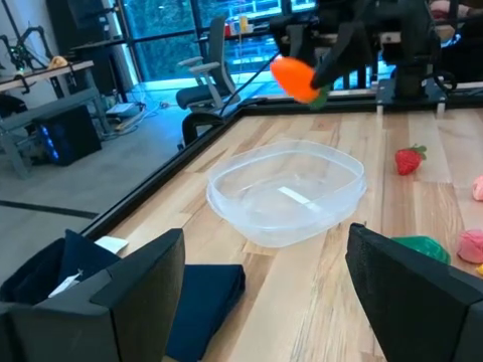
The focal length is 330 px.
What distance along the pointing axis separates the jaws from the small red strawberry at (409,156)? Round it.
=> 32 centimeters
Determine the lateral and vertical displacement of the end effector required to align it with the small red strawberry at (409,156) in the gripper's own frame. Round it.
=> Right 22 centimeters, then down 6 centimeters
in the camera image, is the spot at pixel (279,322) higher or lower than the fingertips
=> Lower
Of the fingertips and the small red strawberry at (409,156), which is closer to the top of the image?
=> The small red strawberry at (409,156)
